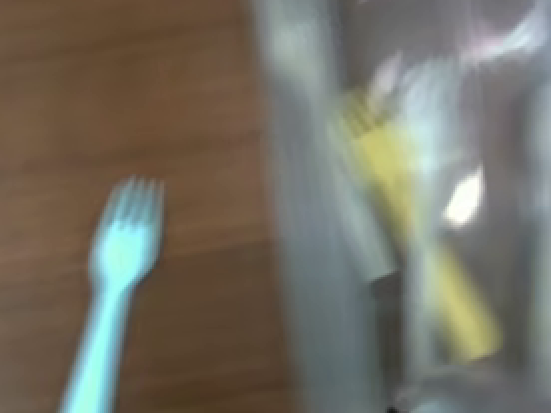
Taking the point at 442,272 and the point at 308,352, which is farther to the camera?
the point at 442,272

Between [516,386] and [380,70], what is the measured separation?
191mm

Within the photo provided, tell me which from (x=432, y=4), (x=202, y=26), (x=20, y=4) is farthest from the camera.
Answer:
(x=432, y=4)

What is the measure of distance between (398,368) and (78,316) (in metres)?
0.17

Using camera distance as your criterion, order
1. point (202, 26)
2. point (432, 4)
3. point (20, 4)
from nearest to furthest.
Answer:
point (20, 4), point (202, 26), point (432, 4)

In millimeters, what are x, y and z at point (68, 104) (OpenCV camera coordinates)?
(-103, -51, 313)

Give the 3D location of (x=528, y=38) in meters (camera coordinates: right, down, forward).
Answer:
(0.136, -0.092, 0.388)

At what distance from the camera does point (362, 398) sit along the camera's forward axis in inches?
14.23

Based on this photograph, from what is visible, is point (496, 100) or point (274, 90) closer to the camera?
point (274, 90)

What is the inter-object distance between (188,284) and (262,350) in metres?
0.05

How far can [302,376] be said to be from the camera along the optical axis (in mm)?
351

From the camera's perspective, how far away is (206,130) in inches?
13.18

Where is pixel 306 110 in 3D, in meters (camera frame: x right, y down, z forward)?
(0.015, -0.050, 0.351)

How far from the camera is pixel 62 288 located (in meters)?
0.31

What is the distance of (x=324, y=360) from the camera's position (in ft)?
1.16

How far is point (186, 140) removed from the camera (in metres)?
0.33

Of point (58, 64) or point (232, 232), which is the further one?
point (232, 232)

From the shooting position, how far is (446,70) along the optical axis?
14.73 inches

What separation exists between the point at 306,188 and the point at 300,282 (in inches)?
1.95

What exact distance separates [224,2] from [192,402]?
0.21m

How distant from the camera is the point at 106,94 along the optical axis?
1.047 ft

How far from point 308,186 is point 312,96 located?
4.7 cm

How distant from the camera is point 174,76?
1.081ft
